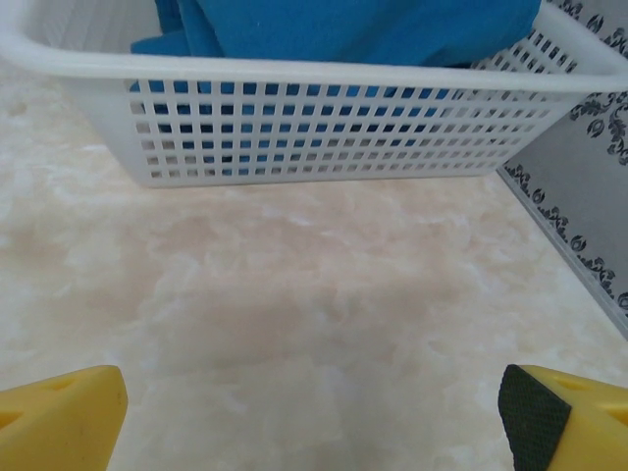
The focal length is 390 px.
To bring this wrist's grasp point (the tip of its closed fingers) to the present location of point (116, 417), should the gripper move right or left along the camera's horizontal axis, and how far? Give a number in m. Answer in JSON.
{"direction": "left", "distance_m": 0.047}

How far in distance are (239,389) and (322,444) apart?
0.148ft

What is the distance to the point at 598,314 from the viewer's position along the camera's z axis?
0.803 feet

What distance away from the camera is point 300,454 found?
167 millimetres

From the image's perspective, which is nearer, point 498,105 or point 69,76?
point 69,76

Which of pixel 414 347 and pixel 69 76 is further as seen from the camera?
pixel 414 347

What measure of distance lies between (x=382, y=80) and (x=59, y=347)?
0.199m

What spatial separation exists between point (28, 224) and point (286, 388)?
0.176 meters

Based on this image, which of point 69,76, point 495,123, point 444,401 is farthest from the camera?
point 495,123

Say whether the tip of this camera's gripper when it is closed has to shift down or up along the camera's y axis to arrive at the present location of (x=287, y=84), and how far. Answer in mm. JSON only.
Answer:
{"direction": "up", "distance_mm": 110}

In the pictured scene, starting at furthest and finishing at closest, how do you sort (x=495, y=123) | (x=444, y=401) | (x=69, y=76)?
(x=495, y=123) → (x=444, y=401) → (x=69, y=76)

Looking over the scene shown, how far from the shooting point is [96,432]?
82 millimetres

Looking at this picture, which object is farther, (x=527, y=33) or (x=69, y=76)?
(x=527, y=33)

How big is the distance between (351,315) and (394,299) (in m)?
0.030

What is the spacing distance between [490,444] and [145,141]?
0.766 ft

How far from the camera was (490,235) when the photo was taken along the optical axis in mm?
275

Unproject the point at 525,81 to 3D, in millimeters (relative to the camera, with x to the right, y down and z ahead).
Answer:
(113, -85, 205)

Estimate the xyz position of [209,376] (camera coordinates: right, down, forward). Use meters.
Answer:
(-0.050, 0.065, 0.183)

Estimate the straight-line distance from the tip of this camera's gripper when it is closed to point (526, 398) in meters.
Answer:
0.047

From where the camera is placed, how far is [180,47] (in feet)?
0.744

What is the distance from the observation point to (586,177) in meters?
0.325

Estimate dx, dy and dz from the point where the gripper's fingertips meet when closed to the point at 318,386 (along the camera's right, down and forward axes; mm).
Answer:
(1, 36, 95)

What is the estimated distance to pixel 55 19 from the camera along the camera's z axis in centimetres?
19.0

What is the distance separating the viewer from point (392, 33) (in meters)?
0.248

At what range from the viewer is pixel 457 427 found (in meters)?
0.185

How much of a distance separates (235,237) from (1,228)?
0.430 ft

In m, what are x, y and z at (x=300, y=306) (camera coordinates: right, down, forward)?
(-0.007, 0.037, 0.215)
